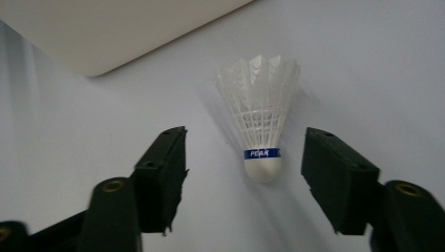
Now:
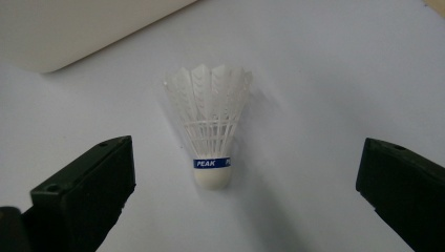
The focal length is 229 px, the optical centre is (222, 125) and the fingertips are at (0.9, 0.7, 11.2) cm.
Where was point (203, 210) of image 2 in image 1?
[252, 203]
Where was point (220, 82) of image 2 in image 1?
[276, 72]
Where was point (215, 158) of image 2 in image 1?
[267, 148]
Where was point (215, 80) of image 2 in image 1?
[271, 70]
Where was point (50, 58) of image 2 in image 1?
[101, 60]
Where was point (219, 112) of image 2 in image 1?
[274, 102]
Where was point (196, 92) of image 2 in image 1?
[253, 82]
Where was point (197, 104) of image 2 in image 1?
[253, 93]
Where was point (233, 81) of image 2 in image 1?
[287, 72]
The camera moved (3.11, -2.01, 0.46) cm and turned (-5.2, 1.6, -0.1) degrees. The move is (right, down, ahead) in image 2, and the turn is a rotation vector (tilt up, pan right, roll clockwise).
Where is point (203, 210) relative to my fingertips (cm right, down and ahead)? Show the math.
Same point in image 1: (252, 203)
Lens distortion: small
With the camera's turn undone = (252, 203) rotated by (5.2, -1.6, 0.1) degrees = (245, 180)
Shift in x = 245 - 203 = 42 px
Pixels from centre = 245 - 222 = 23 px
Depth = (focal length * move right - pixels from centre * move ahead) / shift = (229 * 3.11 - 23 * 0.46) / 42 = (712.19 - 10.58) / 42 = 701.61 / 42 = 16.7 cm
Right of the camera = (x - centre x) * depth / focal length = (203 - 222) * 16.7 / 229 = -1.4 cm
Down from the camera = (y - centre y) * depth / focal length = (210 - 125) * 16.7 / 229 = 6.2 cm
Offset = (right, down, depth) - fingertips = (-1.4, 6.2, 16.7) - (0.9, 0.7, 11.2) = (-2.3, 5.5, 5.5) cm
Is that point where the fingertips would close? no
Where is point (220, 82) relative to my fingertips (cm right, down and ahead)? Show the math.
Same point in image 1: (276, 72)
Lens distortion: small
With the camera's turn undone = (276, 72) rotated by (5.2, -1.6, 0.1) degrees = (271, 50)
Shift in x = 271 - 220 = 51 px
Pixels from centre = 271 - 222 = 49 px
Depth = (focal length * move right - pixels from centre * move ahead) / shift = (229 * 3.11 - 49 * 0.46) / 51 = (712.19 - 22.54) / 51 = 689.65 / 51 = 13.5 cm
Right of the camera = (x - centre x) * depth / focal length = (220 - 222) * 13.5 / 229 = -0.1 cm
Down from the camera = (y - centre y) * depth / focal length = (82 - 125) * 13.5 / 229 = -2.5 cm
Offset = (right, down, depth) - fingertips = (-0.1, -2.5, 13.5) - (0.9, 0.7, 11.2) = (-1.0, -3.2, 2.3) cm
Is that point where the fingertips would close? no
